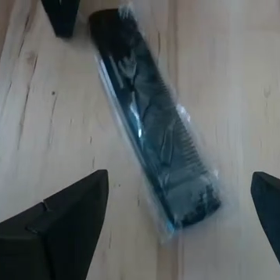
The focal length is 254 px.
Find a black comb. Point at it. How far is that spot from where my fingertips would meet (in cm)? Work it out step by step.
Where the fingertips would meet: pixel (180, 187), depth ≈ 11.0 cm
Black comb: pixel (155, 140), depth ≈ 12.5 cm
Ahead = object depth − fingertip depth = 12.5 − 11.0 = 1.5 cm
Right of the fingertips ≈ -1.1 cm
Down from the fingertips ≈ -2.0 cm
Distance = √(ahead² + right² + down²) = √(1.5² + (-1.1)² + (-2.0)²) = 2.7 cm
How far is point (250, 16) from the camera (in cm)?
15.5
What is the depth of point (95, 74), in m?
0.133
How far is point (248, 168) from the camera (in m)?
0.130
